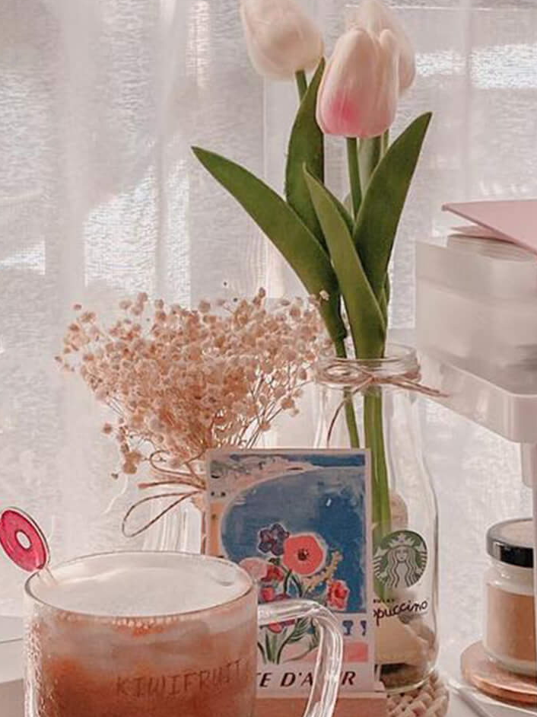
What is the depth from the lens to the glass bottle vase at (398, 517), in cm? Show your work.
Edges: (363, 362), (402, 690)
Real size across the line of sight ≈ 21.0 cm
Size in the image = √((402 - 363)² + (690 - 362)²) = 330 px
Focal length ≈ 1530 px
Depth = focal length · real size / size in the image = 1530 · 21.0 / 330 = 97.4 cm
